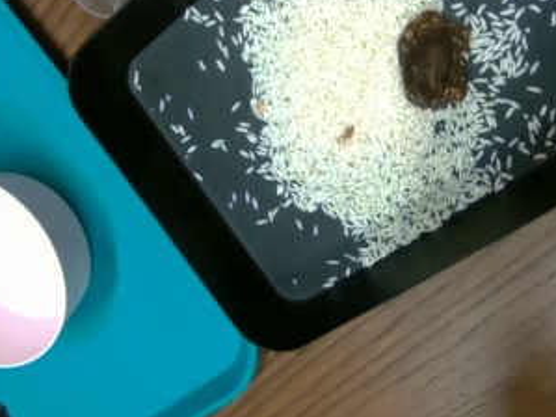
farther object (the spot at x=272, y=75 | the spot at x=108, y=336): the spot at x=108, y=336
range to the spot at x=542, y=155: 11.3 inches
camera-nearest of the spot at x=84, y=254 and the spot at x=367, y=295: the spot at x=367, y=295
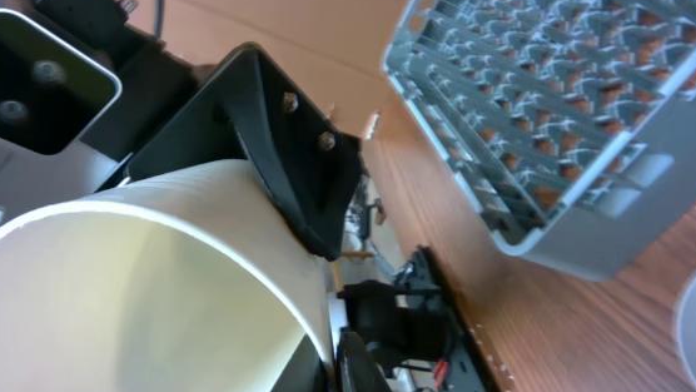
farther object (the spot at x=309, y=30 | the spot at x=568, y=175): the spot at x=309, y=30
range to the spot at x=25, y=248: 3.2 inches
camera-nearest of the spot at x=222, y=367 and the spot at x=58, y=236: the spot at x=58, y=236
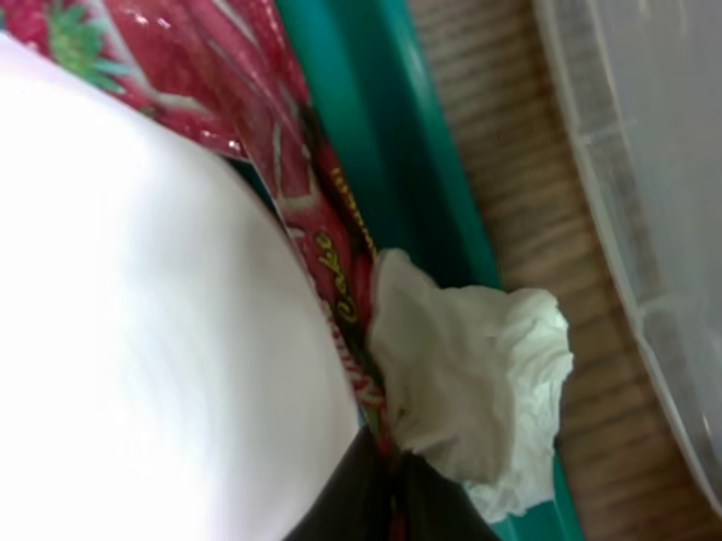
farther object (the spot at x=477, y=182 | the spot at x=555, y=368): the spot at x=477, y=182
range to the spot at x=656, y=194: 4.5 inches
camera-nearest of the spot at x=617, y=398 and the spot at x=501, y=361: the spot at x=501, y=361
